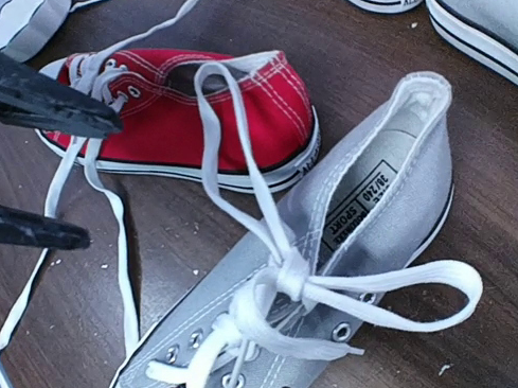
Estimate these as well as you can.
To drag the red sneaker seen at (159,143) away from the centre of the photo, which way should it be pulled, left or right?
left
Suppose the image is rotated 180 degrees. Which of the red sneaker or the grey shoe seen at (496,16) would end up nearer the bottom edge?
the grey shoe
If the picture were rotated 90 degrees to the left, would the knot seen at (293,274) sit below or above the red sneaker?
above
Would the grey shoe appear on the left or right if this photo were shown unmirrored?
right
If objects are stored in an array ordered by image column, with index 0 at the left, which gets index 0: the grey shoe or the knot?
the knot
